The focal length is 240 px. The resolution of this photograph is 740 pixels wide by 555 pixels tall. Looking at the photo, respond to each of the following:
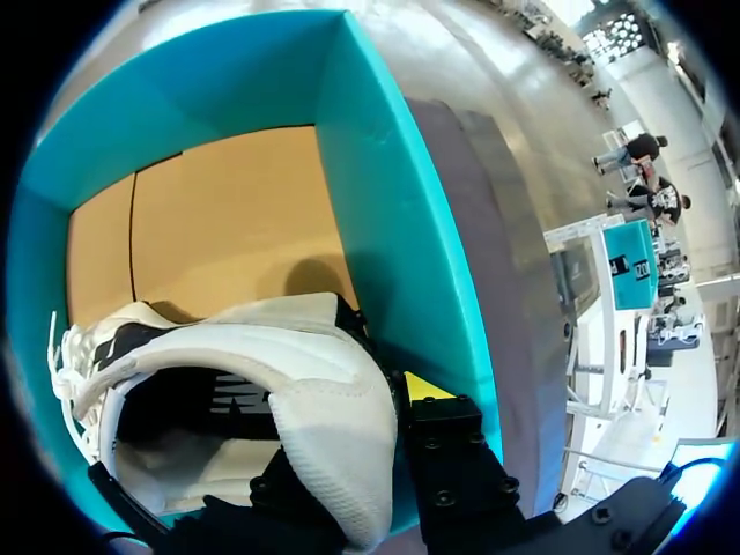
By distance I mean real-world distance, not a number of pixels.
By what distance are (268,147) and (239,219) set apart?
7.7 centimetres

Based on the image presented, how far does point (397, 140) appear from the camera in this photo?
88mm

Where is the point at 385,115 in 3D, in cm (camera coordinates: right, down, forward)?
(0.0, -7.5, 8.9)

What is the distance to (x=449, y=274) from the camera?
8.5cm

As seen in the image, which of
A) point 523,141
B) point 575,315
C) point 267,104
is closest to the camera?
point 267,104

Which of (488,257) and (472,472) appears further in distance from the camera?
(488,257)

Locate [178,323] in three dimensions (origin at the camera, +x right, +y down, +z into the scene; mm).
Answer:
(-175, 33, 148)

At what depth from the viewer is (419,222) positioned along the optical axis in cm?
9.3

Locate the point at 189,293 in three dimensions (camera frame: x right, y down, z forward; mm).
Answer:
(-164, 7, 154)

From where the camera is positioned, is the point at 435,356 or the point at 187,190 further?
the point at 187,190

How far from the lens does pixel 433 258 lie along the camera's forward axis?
3.58 inches

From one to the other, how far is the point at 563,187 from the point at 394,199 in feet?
8.83

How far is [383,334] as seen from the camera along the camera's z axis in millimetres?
169

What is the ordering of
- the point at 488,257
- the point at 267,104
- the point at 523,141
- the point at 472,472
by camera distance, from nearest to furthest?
the point at 472,472 < the point at 267,104 < the point at 488,257 < the point at 523,141

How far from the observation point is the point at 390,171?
3.96 inches

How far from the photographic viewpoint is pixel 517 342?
277 millimetres

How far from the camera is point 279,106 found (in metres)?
0.16

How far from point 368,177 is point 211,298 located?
6.12 inches

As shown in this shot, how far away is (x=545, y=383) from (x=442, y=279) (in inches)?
13.63

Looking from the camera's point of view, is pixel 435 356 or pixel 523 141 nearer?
pixel 435 356

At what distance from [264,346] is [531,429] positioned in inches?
15.64

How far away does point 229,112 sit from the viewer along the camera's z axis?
0.14m

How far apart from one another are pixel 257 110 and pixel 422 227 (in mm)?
198
